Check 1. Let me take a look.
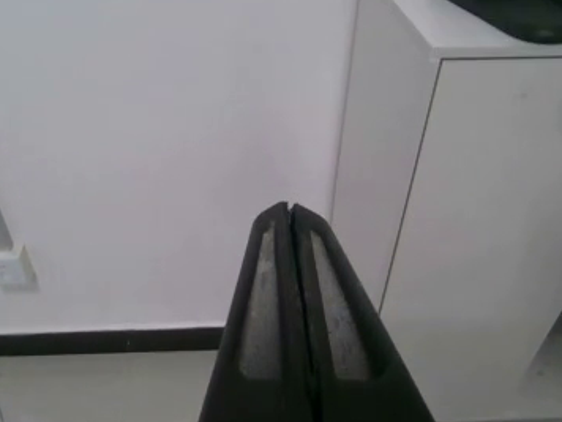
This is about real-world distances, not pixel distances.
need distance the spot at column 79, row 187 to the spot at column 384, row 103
It's about 53.5 cm.
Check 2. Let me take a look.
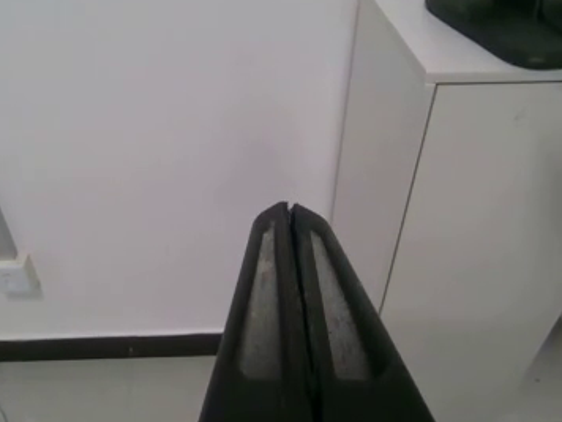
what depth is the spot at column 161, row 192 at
Somewhere near 90.6 cm.
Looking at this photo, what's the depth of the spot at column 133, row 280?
Close to 102.0 cm.
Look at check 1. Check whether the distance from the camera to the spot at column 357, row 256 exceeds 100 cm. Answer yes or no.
No.
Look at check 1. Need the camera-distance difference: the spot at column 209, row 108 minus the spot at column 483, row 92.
Around 30.3 cm deeper.
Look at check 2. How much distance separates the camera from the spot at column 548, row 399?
The camera is 102.9 cm from the spot at column 548, row 399.
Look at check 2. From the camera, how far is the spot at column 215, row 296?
The camera is 107.8 cm from the spot at column 215, row 296.
